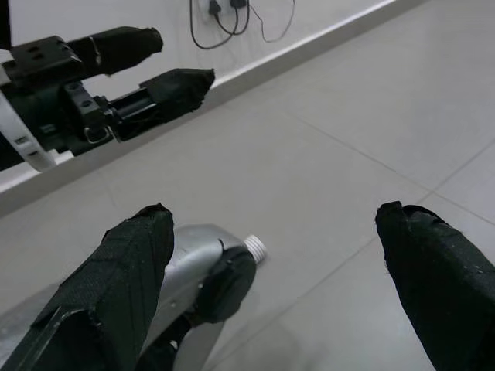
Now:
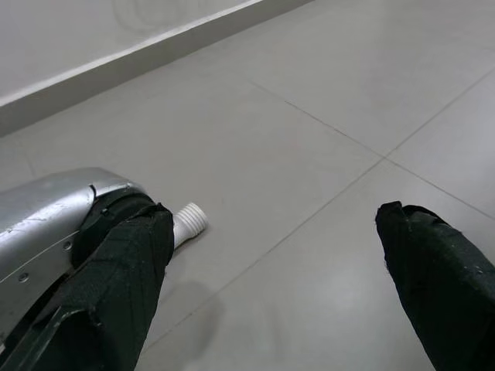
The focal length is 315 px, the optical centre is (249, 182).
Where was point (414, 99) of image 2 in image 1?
[462, 131]
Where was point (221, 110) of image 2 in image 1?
[273, 147]
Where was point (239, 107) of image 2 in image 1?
[289, 143]
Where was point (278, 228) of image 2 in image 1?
[331, 259]
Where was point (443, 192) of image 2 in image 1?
[494, 226]
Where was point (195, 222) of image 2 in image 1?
[256, 252]
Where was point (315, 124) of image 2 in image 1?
[362, 158]
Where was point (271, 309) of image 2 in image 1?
[328, 334]
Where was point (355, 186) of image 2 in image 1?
hidden
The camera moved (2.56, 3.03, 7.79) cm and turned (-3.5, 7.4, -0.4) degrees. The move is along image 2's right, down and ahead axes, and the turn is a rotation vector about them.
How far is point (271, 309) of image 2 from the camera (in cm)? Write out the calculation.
In image 1: (328, 334)
Lens distortion: small
Without the rotation = (328, 334) rotated by (3.5, -7.4, 0.4) degrees = (283, 308)
Disparity in x = 283 - 271 = 12 px
Pixels from centre = 283 - 249 = 34 px
Depth = (focal length · move right - pixels from centre · move ahead) / disparity = (315 · 2.56 - 34 · 7.79) / 12 = (806.4 - 264.86) / 12 = 541.54 / 12 = 45.1 cm
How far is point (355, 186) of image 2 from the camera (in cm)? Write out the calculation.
In image 1: hidden, so can't triangulate
Depth ≈ 59.8 cm
